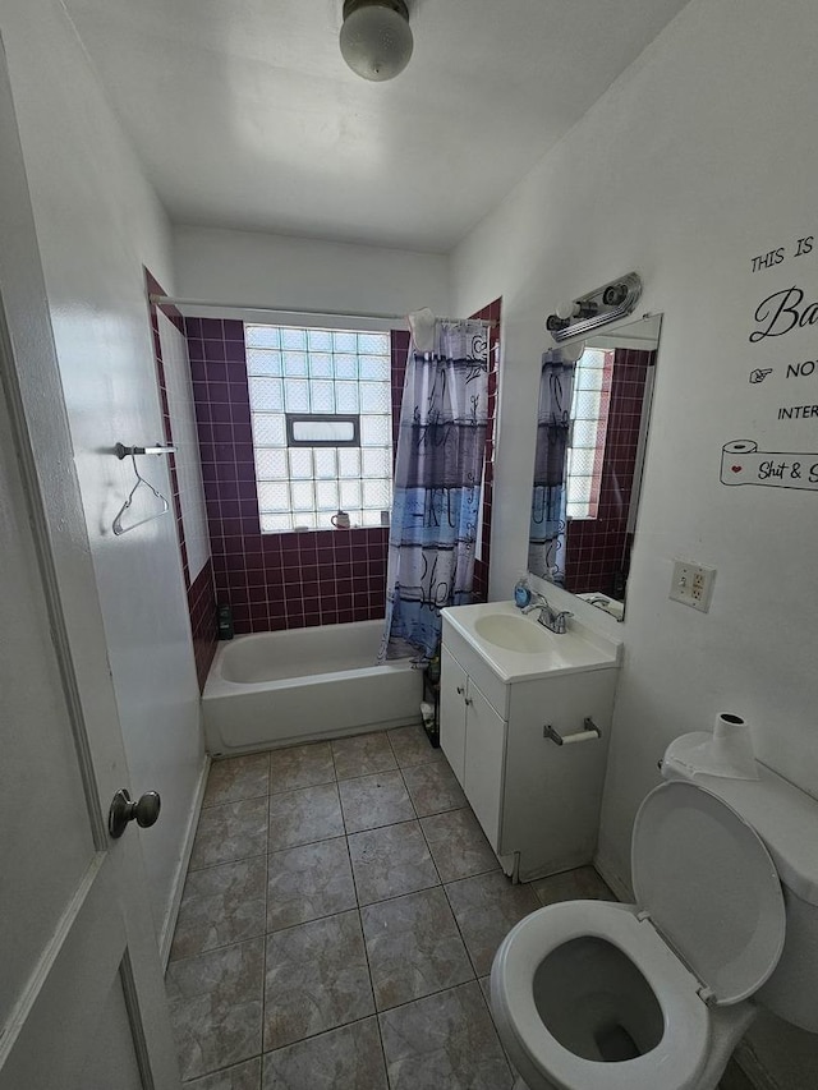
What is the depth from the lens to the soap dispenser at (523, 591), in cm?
200.6
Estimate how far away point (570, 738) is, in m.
1.477
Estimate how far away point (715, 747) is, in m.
1.035
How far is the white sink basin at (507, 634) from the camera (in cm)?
190.1
